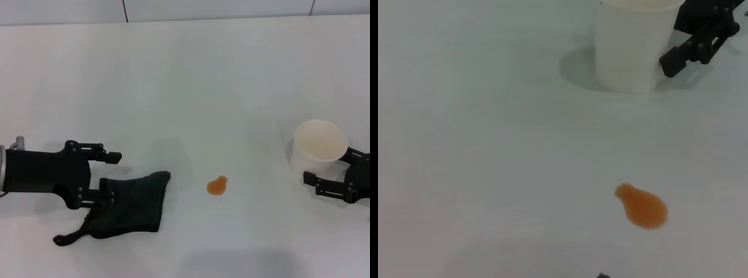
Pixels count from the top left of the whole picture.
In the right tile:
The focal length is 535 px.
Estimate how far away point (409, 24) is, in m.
0.519
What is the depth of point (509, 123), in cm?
39.7
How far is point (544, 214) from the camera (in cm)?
32.4
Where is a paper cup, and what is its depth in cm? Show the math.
Pixel: (634, 44)
Opposite edges: (595, 32), (671, 32)
Span in the image = 671 - 595 = 76 px
Actual span ~ 5.9 cm
Depth = focal length * actual span / span in the image = 535 * 5.9 / 76 = 41.5 cm
